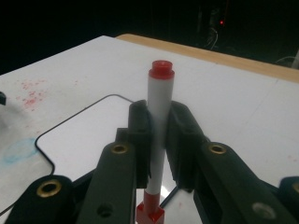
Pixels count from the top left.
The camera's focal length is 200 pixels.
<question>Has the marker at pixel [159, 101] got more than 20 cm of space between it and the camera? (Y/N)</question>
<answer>N.</answer>
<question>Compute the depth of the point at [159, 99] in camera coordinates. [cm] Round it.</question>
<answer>9 cm.</answer>
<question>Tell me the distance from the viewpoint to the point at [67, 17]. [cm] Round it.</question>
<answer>Maybe 101 cm.</answer>
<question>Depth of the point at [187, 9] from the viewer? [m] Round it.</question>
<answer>I'd estimate 1.50 m.</answer>
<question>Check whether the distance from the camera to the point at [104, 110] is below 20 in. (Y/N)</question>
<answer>Y.</answer>
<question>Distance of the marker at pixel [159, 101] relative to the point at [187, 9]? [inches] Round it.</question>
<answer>My estimate is 64 in.</answer>
